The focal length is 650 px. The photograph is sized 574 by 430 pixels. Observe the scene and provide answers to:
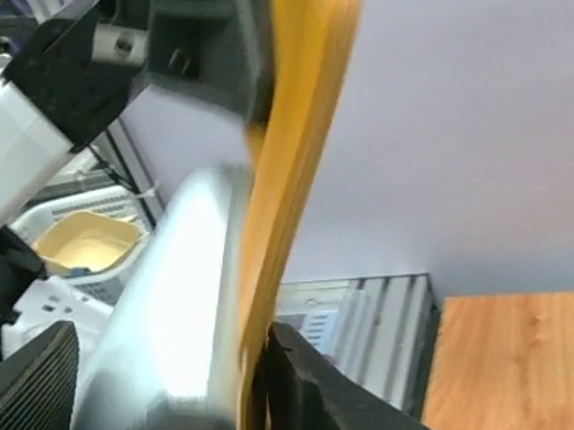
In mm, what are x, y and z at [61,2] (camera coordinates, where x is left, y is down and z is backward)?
(236, -222, -665)

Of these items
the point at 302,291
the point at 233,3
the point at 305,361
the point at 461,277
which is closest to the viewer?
the point at 305,361

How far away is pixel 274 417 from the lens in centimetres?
13.1

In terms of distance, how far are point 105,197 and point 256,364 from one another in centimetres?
88.3

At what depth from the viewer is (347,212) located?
2.430ft

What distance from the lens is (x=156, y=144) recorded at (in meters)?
0.745

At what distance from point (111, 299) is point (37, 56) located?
52.5 cm

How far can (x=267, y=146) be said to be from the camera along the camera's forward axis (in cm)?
13.6

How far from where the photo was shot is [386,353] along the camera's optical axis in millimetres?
672

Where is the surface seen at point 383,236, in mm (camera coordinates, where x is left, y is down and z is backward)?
(-104, 25, -744)

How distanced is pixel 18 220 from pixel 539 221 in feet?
2.550

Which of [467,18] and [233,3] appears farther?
[467,18]

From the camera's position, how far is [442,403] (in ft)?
1.956

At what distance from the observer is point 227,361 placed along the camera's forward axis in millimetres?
127

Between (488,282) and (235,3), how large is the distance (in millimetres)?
625

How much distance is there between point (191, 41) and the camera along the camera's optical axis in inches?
7.78

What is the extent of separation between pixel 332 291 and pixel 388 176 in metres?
0.161

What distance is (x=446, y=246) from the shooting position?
2.388 feet

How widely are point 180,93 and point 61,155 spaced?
180 millimetres

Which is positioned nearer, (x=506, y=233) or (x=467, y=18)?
(x=467, y=18)

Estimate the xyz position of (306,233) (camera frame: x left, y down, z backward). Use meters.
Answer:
(-0.020, 0.023, -0.774)

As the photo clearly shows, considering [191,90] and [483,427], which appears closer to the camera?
[191,90]

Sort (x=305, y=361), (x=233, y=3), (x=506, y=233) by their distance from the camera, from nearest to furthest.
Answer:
(x=305, y=361)
(x=233, y=3)
(x=506, y=233)
